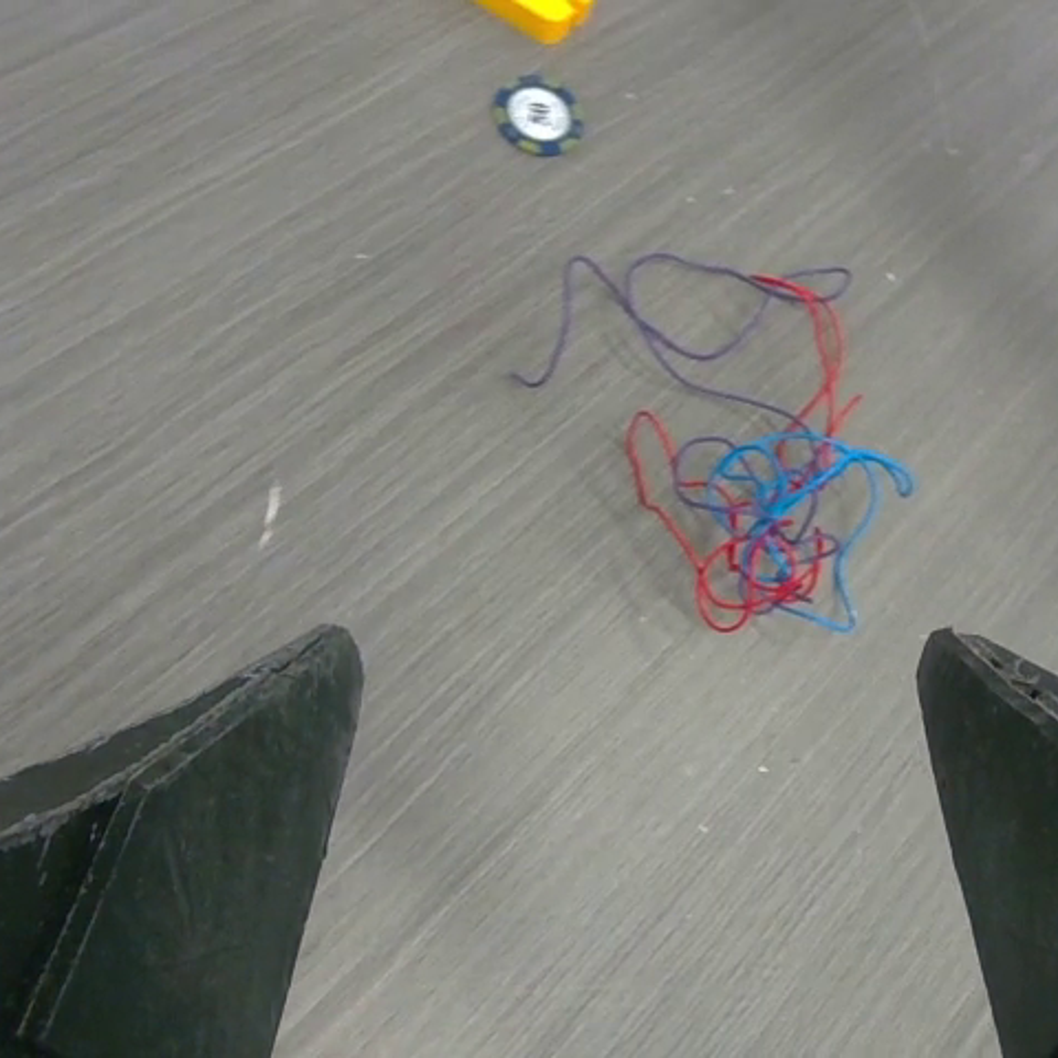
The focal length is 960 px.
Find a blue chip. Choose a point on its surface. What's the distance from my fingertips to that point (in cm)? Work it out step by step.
Where the fingertips would meet: pixel (651, 649), depth ≈ 14.9 cm
Blue chip: pixel (532, 109), depth ≈ 42.6 cm
Forward = object depth − fingertip depth = 42.6 − 14.9 = 27.7 cm
Right of the fingertips ≈ -6.0 cm
Down from the fingertips ≈ -20.8 cm
Total distance = √(forward² + right² + down²) = √(27.7² + (-6.0)² + (-20.8)²) = 35.2 cm
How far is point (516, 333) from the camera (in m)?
0.40
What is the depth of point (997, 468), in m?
0.47
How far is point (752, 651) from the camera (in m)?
0.40
